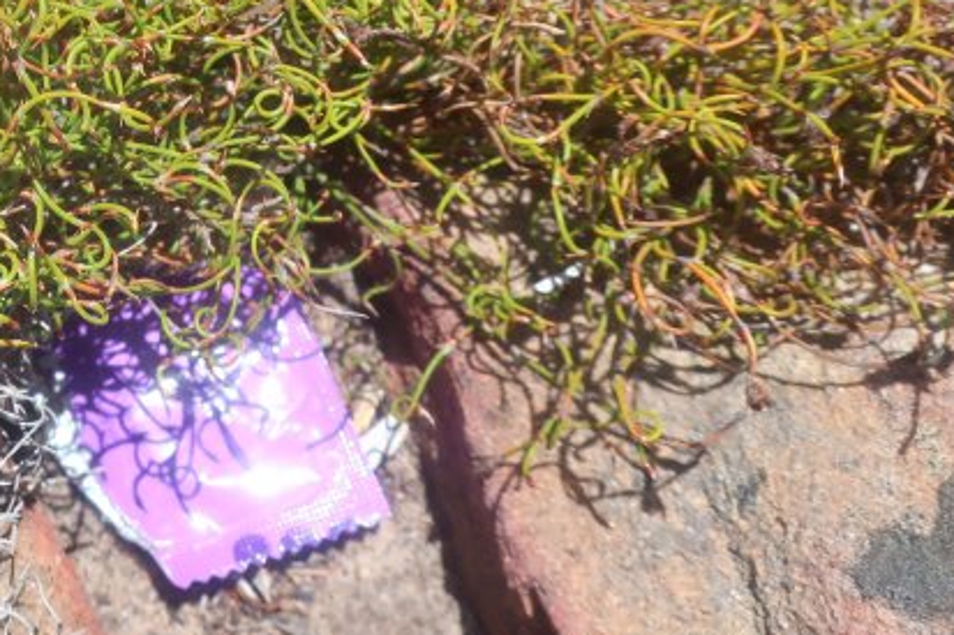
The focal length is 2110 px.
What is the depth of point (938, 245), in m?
0.31
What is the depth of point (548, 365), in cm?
31.7
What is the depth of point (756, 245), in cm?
31.1
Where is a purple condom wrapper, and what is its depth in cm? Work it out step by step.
Pixel: (213, 439)
Edges: (56, 370), (389, 513)
Size in pixels = √((389 − 56)² + (513 − 370)²) = 362 px
True size ≈ 5.5 cm
Depth = focal length × true size / size in pixels = 2110 × 5.5 / 362 = 32.1 cm
